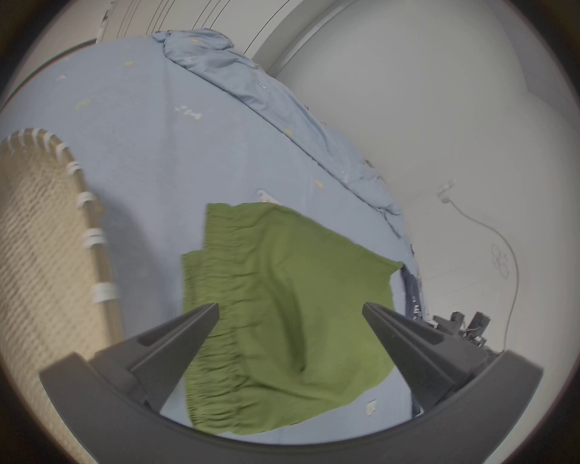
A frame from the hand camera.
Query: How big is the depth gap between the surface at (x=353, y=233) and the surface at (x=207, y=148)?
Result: 19.5 centimeters
